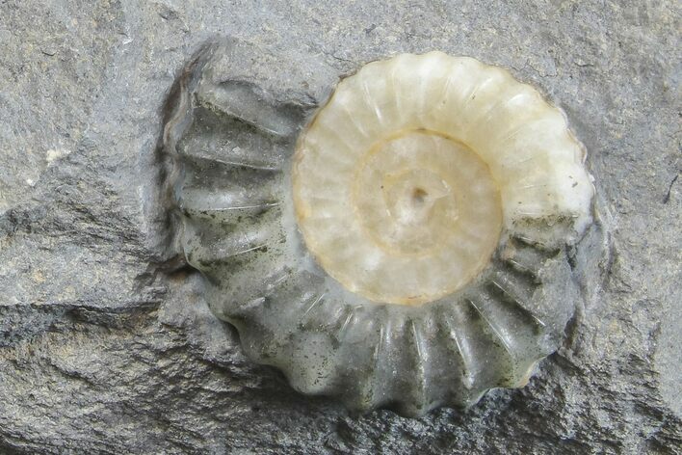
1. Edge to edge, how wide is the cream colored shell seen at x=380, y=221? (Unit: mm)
21
